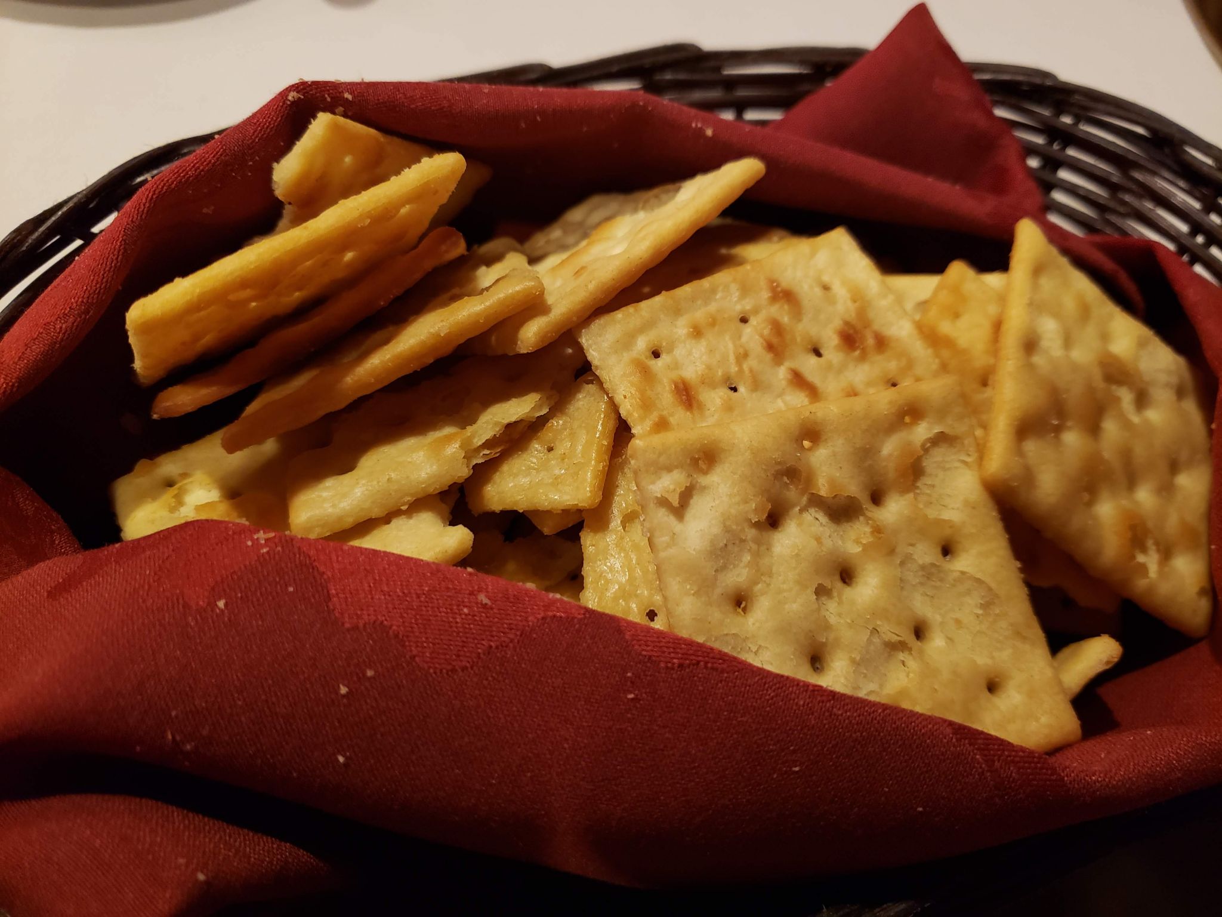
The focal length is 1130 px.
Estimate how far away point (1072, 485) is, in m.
0.151
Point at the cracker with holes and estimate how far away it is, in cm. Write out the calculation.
Position in the image: (853, 557)
Edges: (644, 437), (1077, 723)
Size in pixels = √((1077 − 644)² + (723 − 437)²) = 519 px
Physical size ≈ 6.5 cm
Depth = focal length × physical size ÷ size in pixels = 1130 × 6.5 ÷ 519 = 14.2 cm
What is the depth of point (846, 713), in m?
0.118
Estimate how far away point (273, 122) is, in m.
0.140
